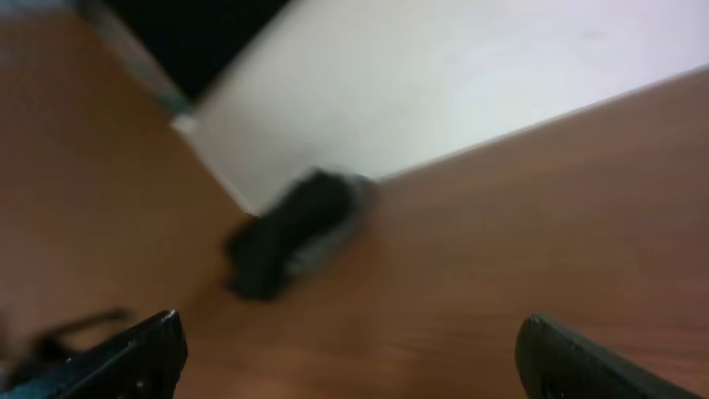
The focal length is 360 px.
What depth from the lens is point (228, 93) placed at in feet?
2.843

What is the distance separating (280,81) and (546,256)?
622mm

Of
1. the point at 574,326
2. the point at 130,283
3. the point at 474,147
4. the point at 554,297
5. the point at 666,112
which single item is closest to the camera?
the point at 574,326

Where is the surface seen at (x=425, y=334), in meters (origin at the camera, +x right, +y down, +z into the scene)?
(0.074, 0.134, 0.354)

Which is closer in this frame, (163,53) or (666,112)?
(666,112)

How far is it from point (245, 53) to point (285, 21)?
0.477 feet

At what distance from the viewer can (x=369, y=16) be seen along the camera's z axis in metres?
0.595

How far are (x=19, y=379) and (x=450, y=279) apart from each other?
403mm

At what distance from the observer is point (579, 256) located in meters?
0.318

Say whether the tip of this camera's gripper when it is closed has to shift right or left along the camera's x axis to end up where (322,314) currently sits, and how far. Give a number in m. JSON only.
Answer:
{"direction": "left", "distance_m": 0.039}

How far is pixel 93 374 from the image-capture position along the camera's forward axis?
62 millimetres

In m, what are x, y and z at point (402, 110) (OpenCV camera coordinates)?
(0.096, -0.166, 0.675)

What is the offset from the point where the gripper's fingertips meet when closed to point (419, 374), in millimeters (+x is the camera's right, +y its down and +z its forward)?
(61, 122, 225)

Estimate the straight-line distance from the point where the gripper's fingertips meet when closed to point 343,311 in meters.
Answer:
0.389

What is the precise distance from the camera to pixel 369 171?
807mm

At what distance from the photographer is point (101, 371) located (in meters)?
0.064

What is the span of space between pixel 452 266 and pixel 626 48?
0.369 meters

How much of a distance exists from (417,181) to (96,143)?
2.668 ft

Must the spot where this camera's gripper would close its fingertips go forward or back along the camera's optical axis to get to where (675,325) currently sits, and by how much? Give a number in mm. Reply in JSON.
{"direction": "forward", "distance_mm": 137}

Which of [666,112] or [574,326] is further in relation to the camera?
[666,112]

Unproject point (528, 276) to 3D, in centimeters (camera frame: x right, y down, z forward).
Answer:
(16.7, 7.3, 33.6)

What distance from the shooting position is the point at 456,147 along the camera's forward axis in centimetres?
66.9

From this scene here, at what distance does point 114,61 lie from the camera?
984mm

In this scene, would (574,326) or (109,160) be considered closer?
(574,326)

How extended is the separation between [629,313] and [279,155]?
31.03 inches

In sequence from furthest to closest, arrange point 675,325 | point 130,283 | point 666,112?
point 130,283, point 666,112, point 675,325

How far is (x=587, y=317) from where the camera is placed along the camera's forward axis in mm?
270
